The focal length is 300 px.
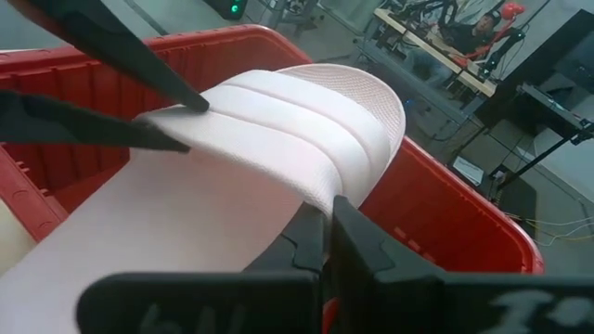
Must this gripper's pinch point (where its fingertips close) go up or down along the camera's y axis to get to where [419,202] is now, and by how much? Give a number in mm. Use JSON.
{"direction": "down", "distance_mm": 41}

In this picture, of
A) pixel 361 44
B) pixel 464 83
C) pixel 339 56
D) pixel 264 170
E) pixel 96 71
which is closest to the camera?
pixel 264 170

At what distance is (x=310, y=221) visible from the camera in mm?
83

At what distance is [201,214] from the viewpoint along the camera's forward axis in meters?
0.16

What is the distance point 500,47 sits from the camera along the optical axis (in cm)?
272.7

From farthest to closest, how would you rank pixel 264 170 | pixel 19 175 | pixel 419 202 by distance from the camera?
1. pixel 419 202
2. pixel 19 175
3. pixel 264 170

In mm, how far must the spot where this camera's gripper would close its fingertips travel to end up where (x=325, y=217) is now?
20

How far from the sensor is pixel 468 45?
2961 mm

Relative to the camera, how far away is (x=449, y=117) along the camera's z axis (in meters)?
2.94

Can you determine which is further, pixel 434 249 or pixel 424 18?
pixel 424 18

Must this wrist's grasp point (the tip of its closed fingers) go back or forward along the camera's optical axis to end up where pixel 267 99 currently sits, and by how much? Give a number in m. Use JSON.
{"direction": "forward", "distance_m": 0.029}

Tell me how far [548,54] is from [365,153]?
3692mm

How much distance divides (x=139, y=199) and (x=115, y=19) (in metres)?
0.09

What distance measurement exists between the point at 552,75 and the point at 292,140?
12.071 feet

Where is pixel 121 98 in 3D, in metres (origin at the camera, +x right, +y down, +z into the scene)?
(-0.228, -0.088, 0.392)

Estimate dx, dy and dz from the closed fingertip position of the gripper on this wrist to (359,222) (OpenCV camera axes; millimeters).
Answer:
(7, -3, -27)

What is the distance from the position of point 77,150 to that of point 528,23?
377.0cm

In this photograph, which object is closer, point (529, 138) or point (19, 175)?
point (19, 175)

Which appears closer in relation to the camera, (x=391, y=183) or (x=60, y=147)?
(x=60, y=147)

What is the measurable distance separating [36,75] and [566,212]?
4767 millimetres

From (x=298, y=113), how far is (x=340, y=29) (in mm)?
5367

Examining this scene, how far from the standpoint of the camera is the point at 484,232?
0.46 m

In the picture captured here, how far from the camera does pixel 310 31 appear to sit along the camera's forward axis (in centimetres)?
427.1

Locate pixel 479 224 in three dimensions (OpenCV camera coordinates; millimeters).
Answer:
(278, 89, 456)

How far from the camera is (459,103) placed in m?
3.00

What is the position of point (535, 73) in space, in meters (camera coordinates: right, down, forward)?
(2.305, -0.893, 2.887)

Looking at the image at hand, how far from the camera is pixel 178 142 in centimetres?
12.2
